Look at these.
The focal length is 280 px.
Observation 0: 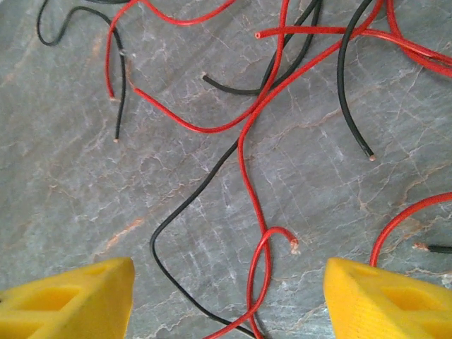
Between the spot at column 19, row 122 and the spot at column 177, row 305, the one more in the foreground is the spot at column 177, row 305.
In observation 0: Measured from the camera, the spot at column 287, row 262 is one hundred sixty-eight millimetres away.
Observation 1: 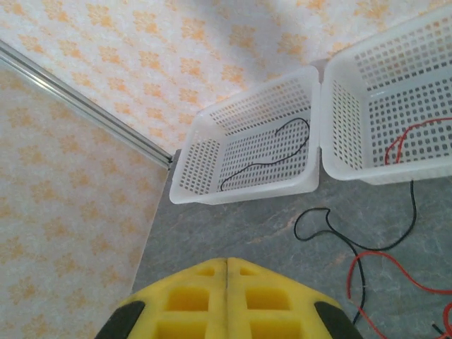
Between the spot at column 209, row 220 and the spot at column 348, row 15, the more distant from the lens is the spot at column 209, row 220.
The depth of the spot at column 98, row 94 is seven hundred fifty-two millimetres.
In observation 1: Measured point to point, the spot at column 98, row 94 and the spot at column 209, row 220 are four hundred sixty-two millimetres apart.
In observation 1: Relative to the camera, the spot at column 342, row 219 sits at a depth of four hundred fifty-six millimetres.
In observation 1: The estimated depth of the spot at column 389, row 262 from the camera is three hundred eighty-five millimetres.
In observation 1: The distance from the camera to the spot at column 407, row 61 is four hundred sixty-eight millimetres.
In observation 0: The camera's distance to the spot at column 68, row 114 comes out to two hundred seventy-eight millimetres.
